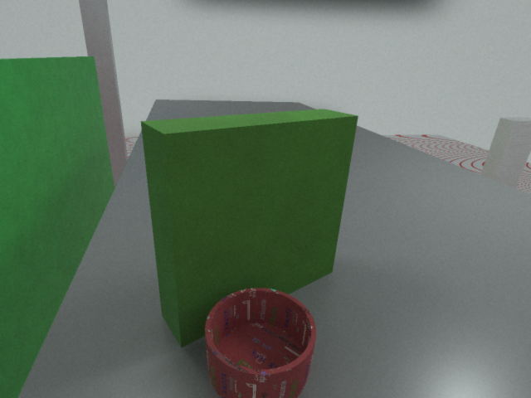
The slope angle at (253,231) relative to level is 90°.
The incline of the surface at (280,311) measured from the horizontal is 88°.
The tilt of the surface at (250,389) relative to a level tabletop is 89°.
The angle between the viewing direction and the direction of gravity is 66°.
